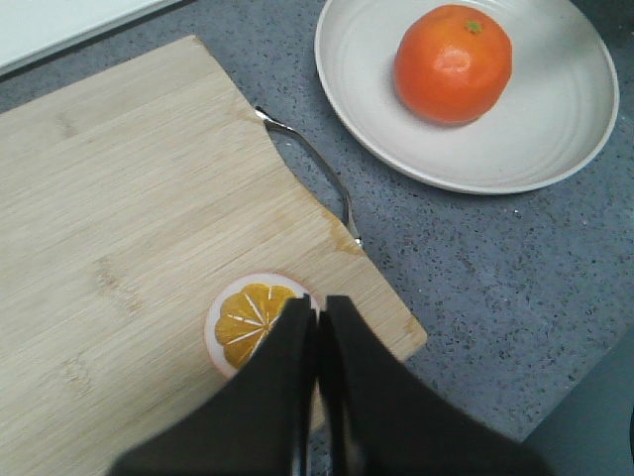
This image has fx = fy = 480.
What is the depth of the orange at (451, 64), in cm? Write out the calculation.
Actual span ≈ 6.8 cm
Edges: (402, 40), (502, 90)
Span in the image = √((502 - 402)² + (90 - 40)²) = 112 px
Distance = focal length × actual span / span in the image = 480 × 6.8 / 112 = 29.1 cm
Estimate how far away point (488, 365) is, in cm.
25.9
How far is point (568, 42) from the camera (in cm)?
35.6
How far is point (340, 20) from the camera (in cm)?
33.6
